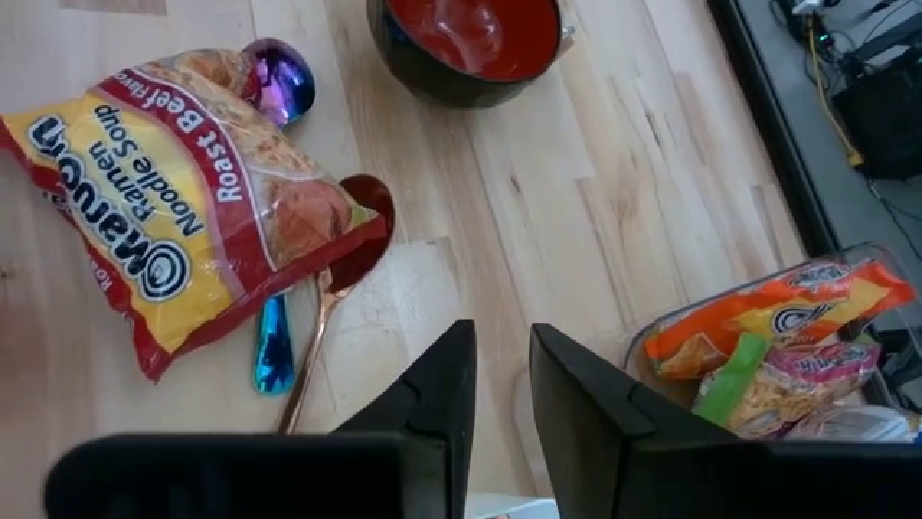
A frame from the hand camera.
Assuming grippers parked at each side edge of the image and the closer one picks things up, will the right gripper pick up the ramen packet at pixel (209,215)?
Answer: No
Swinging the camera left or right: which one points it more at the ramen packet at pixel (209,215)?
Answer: Left
